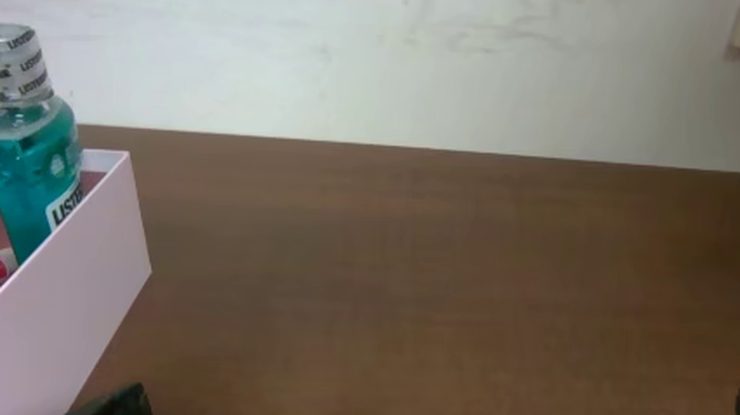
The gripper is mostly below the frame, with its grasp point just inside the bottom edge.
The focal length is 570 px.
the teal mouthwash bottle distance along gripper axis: 18.0 cm
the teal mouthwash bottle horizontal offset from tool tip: left: 19.1 cm
